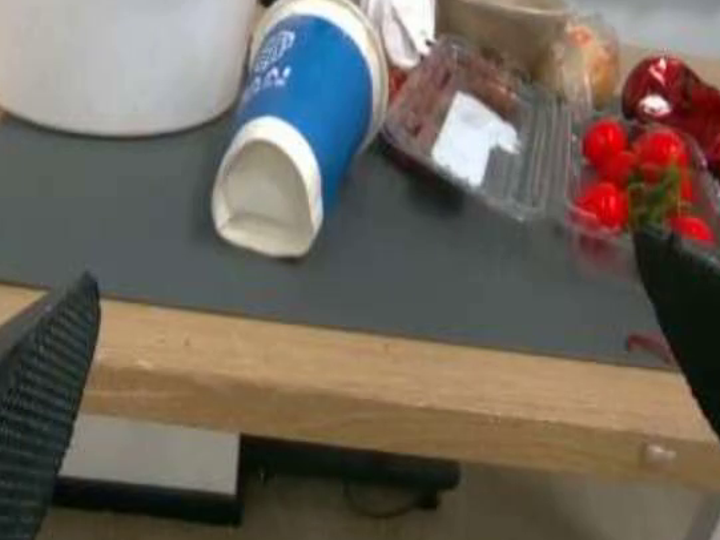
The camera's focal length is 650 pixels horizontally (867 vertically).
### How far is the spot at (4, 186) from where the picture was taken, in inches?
12.6 in

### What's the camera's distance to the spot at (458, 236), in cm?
36.4 cm

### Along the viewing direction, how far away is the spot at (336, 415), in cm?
25.5 cm

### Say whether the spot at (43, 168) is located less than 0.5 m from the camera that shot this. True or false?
true

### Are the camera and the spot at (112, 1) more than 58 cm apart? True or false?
false

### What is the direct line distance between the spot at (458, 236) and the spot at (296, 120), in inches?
4.4 in

